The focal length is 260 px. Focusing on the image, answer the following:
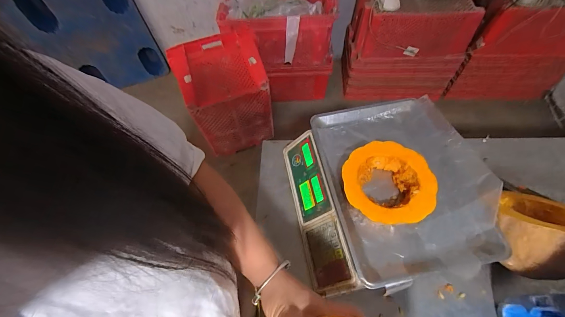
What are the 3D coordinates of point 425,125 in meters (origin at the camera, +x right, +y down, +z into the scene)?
(0.301, -0.070, 0.543)

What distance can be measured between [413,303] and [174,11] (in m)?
2.10

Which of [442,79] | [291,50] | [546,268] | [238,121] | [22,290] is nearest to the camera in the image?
[22,290]

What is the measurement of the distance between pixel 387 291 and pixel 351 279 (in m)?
0.06

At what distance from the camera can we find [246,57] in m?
1.19

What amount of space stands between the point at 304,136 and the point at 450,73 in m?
1.47

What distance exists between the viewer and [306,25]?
4.284 ft

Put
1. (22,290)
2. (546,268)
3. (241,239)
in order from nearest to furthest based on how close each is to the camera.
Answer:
(22,290), (241,239), (546,268)

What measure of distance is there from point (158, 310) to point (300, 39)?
146.6cm

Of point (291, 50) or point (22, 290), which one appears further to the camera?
point (291, 50)

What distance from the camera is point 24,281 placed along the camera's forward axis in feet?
0.46

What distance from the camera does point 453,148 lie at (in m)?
0.51

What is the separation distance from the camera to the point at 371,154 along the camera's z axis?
0.47m

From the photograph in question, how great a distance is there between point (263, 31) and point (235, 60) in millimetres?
281

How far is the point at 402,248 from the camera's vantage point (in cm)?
42.4

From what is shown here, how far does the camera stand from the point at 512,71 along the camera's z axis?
1.56 meters

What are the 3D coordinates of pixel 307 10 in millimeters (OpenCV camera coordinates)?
(120, -716, 1247)

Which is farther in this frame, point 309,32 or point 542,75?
point 542,75

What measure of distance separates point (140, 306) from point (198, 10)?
1.95m

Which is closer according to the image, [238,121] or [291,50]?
[238,121]

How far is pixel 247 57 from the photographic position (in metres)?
1.18

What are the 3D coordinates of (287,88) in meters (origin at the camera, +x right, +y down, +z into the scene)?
(0.038, -0.505, 1.846)

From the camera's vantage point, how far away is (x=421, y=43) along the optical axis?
143.1 centimetres
